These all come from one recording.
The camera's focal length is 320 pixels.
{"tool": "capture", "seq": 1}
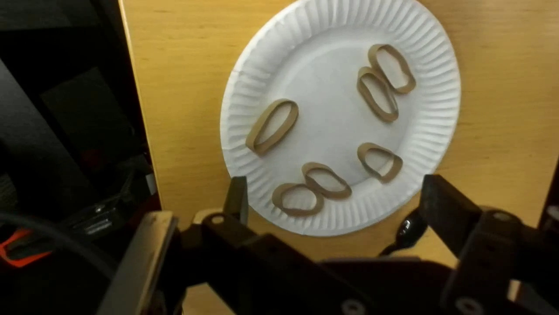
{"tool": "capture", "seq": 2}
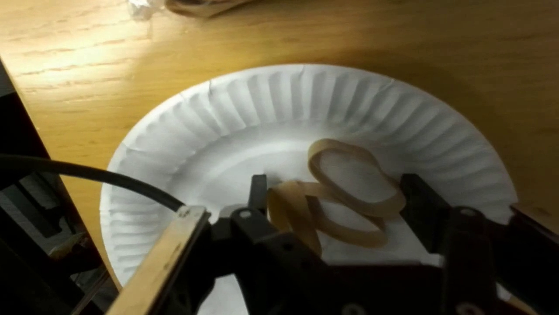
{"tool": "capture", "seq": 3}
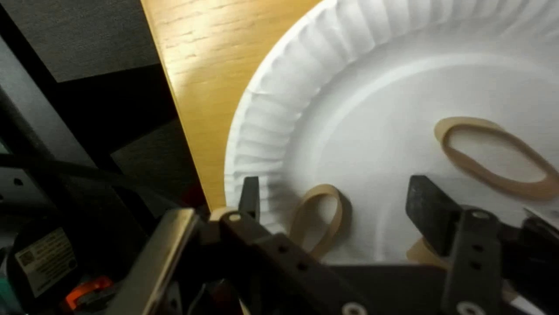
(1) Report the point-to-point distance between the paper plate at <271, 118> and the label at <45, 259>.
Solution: 162 mm
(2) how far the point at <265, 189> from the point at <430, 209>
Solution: 84 mm
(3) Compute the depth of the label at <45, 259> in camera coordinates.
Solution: 193 mm
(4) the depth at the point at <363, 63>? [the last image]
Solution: 146 mm
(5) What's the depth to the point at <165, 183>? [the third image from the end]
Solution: 280 mm
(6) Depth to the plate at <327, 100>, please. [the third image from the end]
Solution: 285 mm
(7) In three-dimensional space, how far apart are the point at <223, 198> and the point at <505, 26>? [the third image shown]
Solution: 163 mm
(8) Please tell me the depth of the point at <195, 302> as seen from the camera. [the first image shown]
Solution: 334 mm
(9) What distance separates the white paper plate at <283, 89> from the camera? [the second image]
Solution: 132 mm
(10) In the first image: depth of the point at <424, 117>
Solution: 314 mm
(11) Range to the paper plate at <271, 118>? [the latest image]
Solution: 161 mm
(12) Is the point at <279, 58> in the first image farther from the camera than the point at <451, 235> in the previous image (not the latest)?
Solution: yes
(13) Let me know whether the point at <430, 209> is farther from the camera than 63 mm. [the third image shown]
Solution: yes
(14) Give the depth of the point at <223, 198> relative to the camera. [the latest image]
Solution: 197 mm
